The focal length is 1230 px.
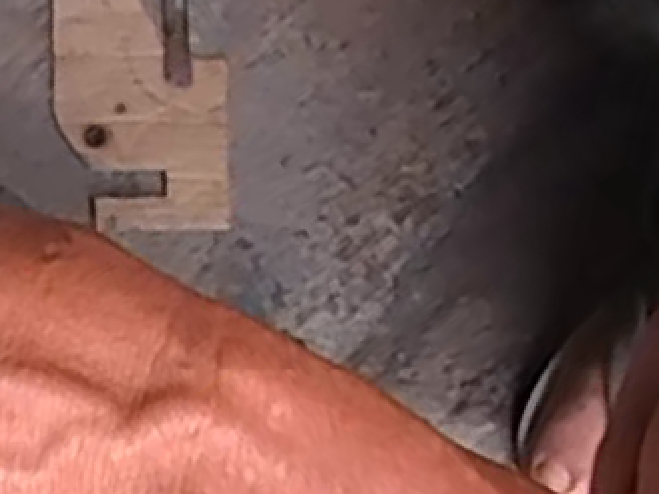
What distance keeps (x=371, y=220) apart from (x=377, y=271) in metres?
0.028

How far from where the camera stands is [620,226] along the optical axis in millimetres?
675

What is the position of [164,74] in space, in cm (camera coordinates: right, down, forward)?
(-8.8, -9.2, 65.1)

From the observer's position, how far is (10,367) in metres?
0.198

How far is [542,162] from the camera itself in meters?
0.692

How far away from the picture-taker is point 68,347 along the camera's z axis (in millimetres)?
203

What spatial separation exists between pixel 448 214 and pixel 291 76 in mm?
111

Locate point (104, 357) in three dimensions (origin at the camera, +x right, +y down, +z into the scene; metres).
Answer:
(-0.038, 0.019, 0.204)

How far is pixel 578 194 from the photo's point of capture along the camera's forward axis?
0.683 meters

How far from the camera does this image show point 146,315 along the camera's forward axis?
0.212 metres

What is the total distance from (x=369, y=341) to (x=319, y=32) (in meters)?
0.173

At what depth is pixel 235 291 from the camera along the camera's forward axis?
2.079 ft

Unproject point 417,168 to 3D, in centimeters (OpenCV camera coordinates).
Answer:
(4.4, -4.2, 67.7)

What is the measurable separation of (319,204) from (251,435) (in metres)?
0.457

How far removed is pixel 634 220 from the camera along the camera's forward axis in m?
0.675

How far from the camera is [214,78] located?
2.168ft
